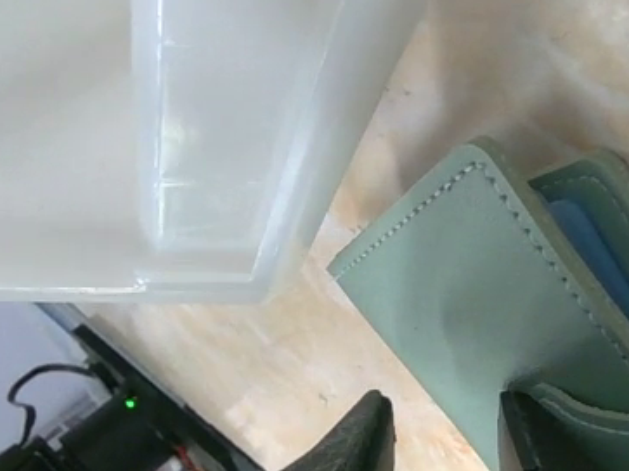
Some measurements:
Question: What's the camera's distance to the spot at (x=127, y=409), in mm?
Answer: 560 millimeters

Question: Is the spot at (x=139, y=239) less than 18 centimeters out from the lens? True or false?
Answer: true

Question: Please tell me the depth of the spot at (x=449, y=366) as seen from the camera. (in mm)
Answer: 141 millimeters

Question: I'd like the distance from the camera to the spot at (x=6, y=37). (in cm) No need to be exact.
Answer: 16 centimeters

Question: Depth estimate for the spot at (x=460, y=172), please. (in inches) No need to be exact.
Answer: 4 inches

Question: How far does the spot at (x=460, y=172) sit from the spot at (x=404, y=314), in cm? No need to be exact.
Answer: 4 centimeters

